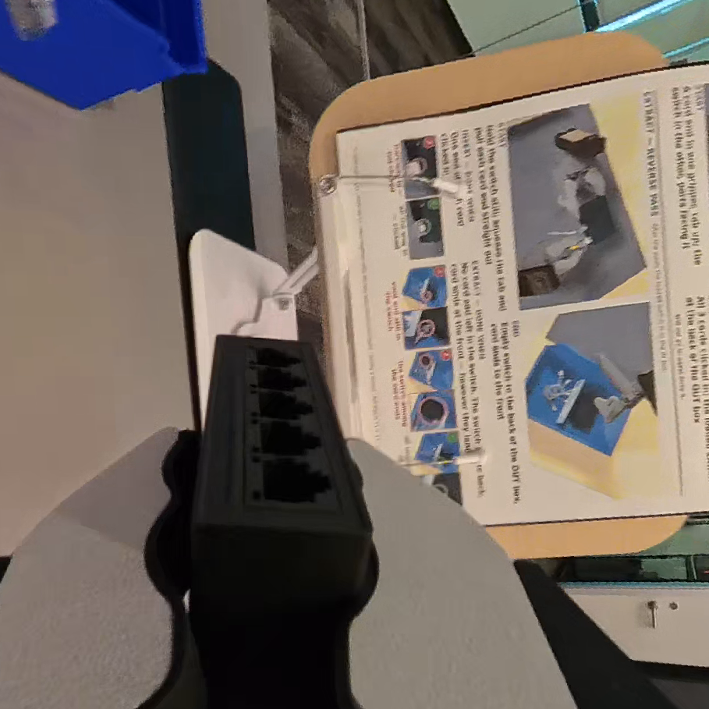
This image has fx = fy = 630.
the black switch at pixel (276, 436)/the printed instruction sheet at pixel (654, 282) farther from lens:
The printed instruction sheet
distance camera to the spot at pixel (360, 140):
49.0 cm
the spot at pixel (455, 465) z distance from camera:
44.7 cm
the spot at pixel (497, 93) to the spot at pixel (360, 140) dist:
9.4 cm
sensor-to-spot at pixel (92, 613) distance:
7.3 cm
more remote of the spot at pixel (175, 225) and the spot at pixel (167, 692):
The spot at pixel (175, 225)
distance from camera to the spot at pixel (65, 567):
8.0 cm
